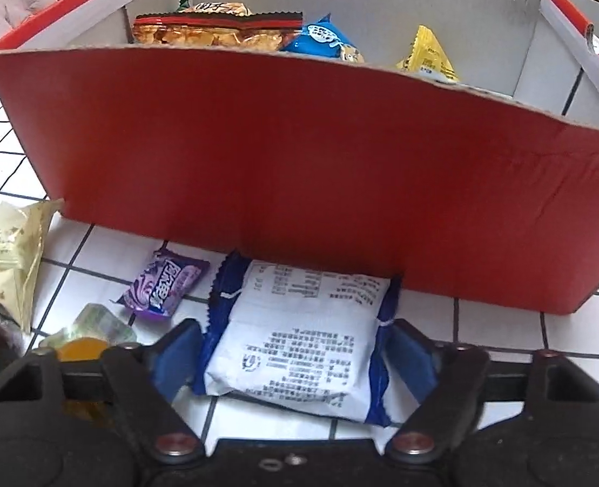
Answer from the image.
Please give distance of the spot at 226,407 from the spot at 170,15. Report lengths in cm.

21.3 centimetres

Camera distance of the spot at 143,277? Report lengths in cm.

17.1 centimetres

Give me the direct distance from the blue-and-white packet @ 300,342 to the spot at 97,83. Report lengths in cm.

11.4 centimetres

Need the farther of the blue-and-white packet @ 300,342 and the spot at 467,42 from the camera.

the spot at 467,42

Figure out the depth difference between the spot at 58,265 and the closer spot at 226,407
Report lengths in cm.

4.0 centimetres

